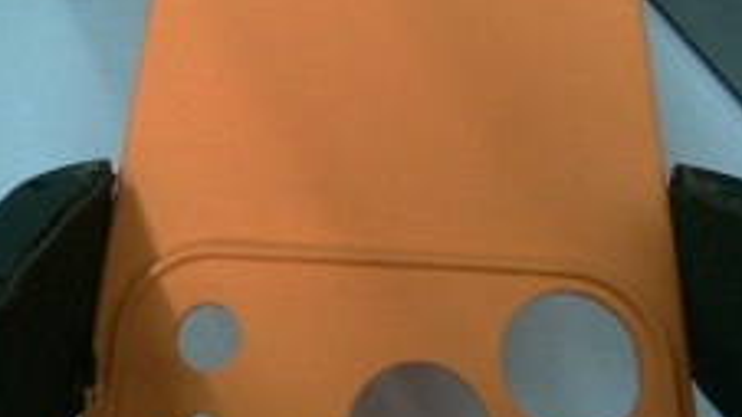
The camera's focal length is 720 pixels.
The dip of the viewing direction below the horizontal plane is 71 degrees.
